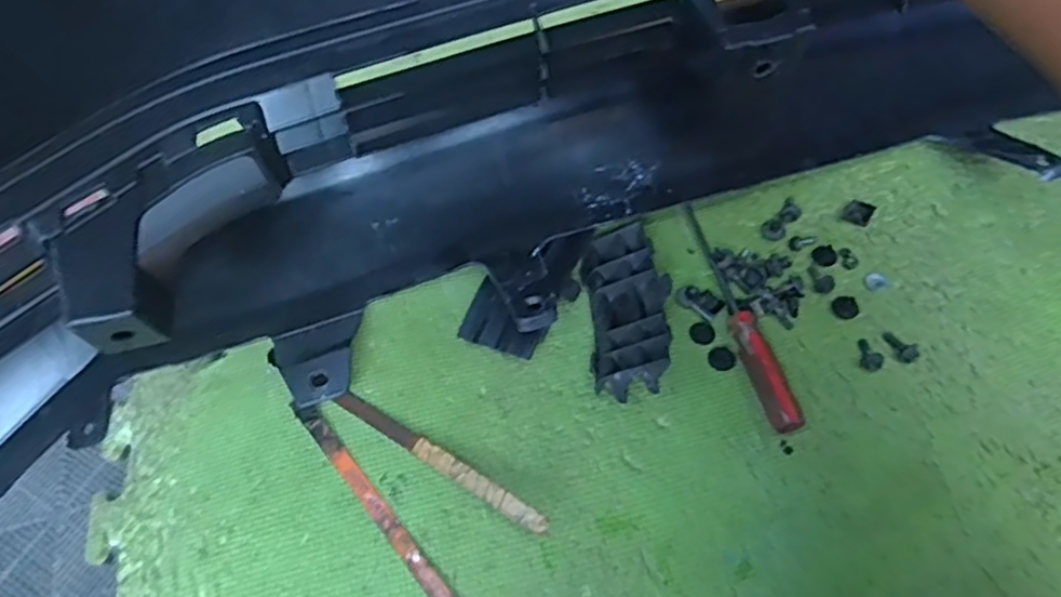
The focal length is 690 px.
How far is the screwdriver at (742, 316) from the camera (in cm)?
53.9
